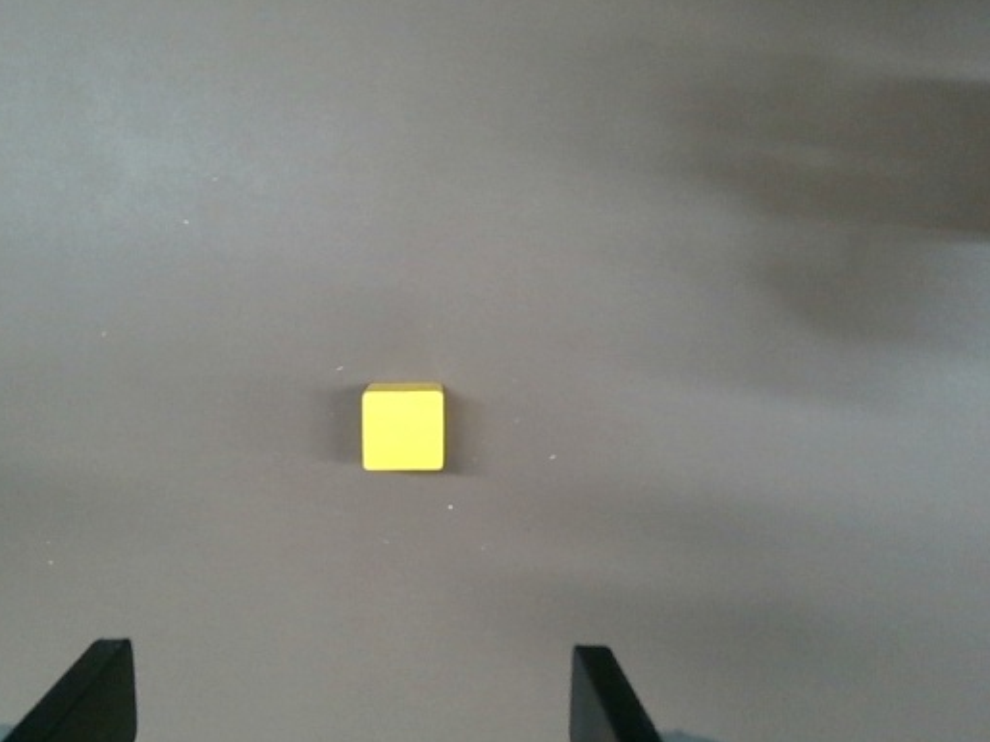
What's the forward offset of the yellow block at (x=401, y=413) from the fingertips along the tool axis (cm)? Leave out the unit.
30.0
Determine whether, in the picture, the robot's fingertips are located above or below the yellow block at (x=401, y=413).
Below.
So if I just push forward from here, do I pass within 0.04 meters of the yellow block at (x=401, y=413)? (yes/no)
Yes.
